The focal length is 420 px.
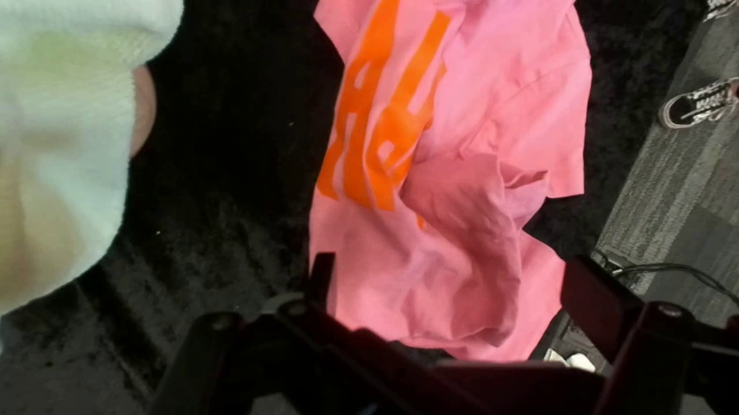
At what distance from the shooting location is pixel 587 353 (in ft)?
4.489

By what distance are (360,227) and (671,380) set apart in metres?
0.148

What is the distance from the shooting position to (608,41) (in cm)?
27.6

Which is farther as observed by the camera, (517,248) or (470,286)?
(470,286)

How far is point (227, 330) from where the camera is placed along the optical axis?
0.104m

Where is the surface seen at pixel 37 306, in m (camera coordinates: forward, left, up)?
(0.253, 0.199, -0.058)

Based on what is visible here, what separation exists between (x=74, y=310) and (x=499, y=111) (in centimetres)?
28.7

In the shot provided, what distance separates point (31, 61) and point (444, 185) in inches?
6.79

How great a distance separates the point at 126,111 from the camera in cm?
14.4

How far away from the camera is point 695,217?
4.493 ft

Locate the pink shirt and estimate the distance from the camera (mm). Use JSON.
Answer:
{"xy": [461, 287], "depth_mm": 239}

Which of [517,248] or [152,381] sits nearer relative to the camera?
[517,248]

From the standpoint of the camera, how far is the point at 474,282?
9.34 inches

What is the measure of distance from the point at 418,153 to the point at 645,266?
1433 millimetres

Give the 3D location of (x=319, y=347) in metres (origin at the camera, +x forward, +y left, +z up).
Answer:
(0.094, 0.012, -0.031)

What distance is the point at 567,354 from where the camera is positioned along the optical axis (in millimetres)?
1362

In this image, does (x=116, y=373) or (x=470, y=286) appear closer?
(x=470, y=286)

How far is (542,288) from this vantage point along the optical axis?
282mm
